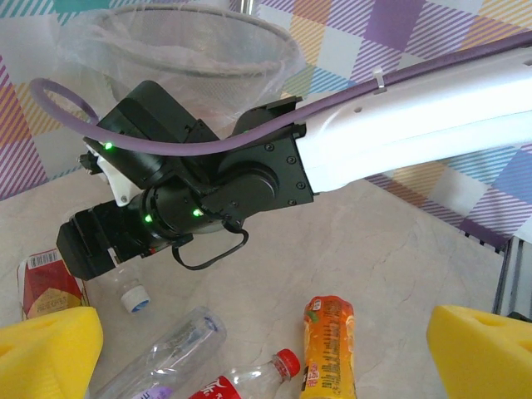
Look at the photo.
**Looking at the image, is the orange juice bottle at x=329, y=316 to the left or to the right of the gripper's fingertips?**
right

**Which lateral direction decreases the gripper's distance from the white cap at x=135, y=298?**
left

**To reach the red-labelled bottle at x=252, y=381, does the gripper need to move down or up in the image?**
down

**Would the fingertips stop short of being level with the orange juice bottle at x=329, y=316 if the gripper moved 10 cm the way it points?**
yes

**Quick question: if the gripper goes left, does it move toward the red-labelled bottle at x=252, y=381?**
yes

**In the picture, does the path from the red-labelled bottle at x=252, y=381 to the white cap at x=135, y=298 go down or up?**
up

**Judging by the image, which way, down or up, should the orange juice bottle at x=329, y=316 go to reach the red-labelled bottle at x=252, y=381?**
down

